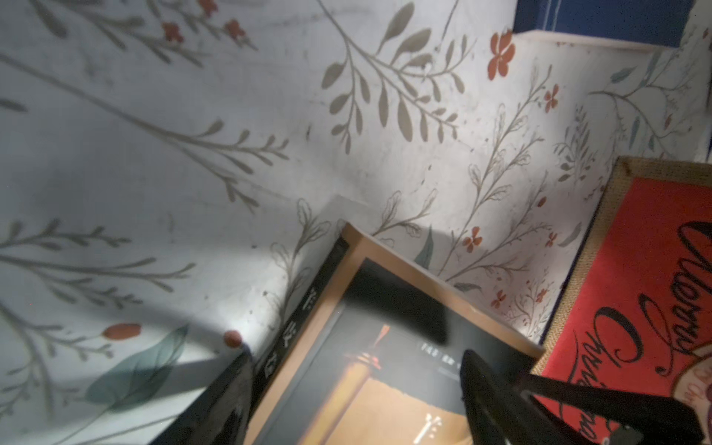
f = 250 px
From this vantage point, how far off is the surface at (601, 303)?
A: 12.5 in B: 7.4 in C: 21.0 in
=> B
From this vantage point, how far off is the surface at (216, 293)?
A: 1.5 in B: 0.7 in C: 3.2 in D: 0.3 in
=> C
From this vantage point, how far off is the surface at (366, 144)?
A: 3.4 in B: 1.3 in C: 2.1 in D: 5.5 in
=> A
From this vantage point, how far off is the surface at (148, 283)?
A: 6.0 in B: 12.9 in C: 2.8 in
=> C
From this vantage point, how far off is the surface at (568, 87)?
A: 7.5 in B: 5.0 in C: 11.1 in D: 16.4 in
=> B
